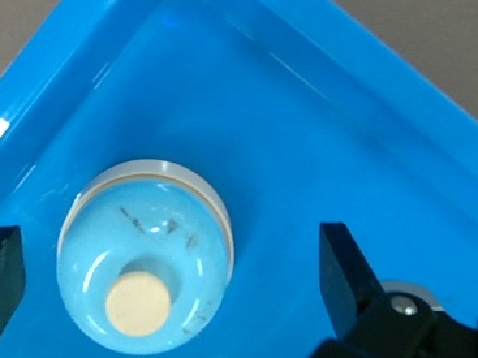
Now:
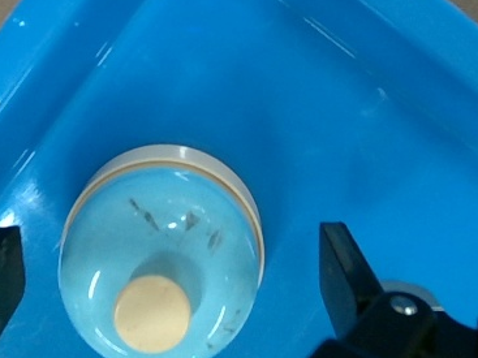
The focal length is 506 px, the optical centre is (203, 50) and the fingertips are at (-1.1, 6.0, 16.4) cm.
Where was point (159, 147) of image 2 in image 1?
[144, 162]
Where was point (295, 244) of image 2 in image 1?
[260, 245]
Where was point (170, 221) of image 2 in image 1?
[154, 226]
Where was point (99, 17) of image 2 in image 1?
[96, 52]
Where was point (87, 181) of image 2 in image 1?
[82, 191]
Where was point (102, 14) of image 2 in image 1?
[98, 50]
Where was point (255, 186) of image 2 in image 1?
[226, 195]
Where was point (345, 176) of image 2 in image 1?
[303, 186]
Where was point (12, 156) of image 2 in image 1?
[16, 170]
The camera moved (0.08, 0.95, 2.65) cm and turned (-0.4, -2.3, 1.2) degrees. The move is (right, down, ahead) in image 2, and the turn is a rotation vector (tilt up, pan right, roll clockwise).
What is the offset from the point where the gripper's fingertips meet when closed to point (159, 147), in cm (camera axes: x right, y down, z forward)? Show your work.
Same point in image 1: (144, 162)
Lens distortion: small
Corrected for the turn = (144, 162) rotated by (0.4, 2.3, -1.2) degrees = (167, 159)
Shift in y = 159 - 147 = 12 px
Pixels from centre = 159 - 50 = 109 px
Depth = (focal length · move down - pixels from centre · move ahead) / shift = (506 · 0.95 - 109 · 2.65) / 12 = (480.7 - 288.85) / 12 = 191.85 / 12 = 16.0 cm
Right of the camera = (x - centre x) · depth / focal length = (159 - 203) · 16.0 / 506 = -1.4 cm
Down from the camera = (y - centre y) · depth / focal length = (147 - 50) · 16.0 / 506 = 3.1 cm
Offset = (right, down, depth) - fingertips = (-1.4, 3.1, 16.0) - (-1.1, 6.0, 16.4) = (-0.3, -2.9, -0.4) cm
Between the fingers? no
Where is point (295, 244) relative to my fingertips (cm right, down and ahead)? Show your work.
Same point in image 1: (260, 245)
Lens distortion: small
Corrected for the turn = (260, 245) rotated by (0.4, 2.3, -1.2) degrees = (285, 241)
Shift in x = 285 - 295 = -10 px
Pixels from centre = 285 - 203 = 82 px
Depth = (focal length · move right - pixels from centre · move ahead) / shift = (506 · 0.08 - 82 · 2.65) / (-10) = (40.48 - 217.3) / (-10) = -176.82 / (-10) = 17.7 cm
Right of the camera = (x - centre x) · depth / focal length = (295 - 203) · 17.7 / 506 = 3.2 cm
Down from the camera = (y - centre y) · depth / focal length = (244 - 50) · 17.7 / 506 = 6.8 cm
Offset = (right, down, depth) - fingertips = (3.2, 6.8, 17.7) - (-1.1, 6.0, 16.4) = (4.3, 0.8, 1.3) cm
Between the fingers? maybe
